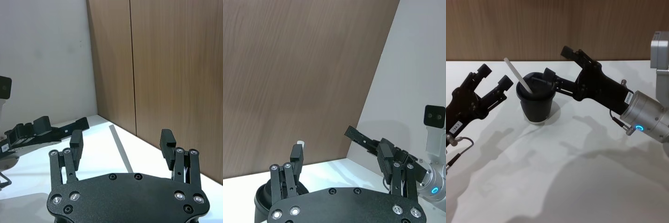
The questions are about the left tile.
Let me know the depth of the straw seen at (120, 149). No need to be exact.

The scene depth at the straw seen at (120, 149) is 59 centimetres.

Let me know the depth of point (114, 192). No need to be exact.

The scene depth at point (114, 192) is 11 centimetres.

Let me know the depth of point (17, 63). No need to be exact.

The scene depth at point (17, 63) is 74 centimetres.

Let me know the depth of point (10, 173). No need to be exact.

The scene depth at point (10, 173) is 51 centimetres.

Let me know the depth of point (76, 90). No need to be exact.

The scene depth at point (76, 90) is 88 centimetres.

Let me know the depth of point (212, 210). No need to be exact.

The scene depth at point (212, 210) is 34 centimetres.

Is point (184, 196) further away from the camera than point (155, 76)?

no

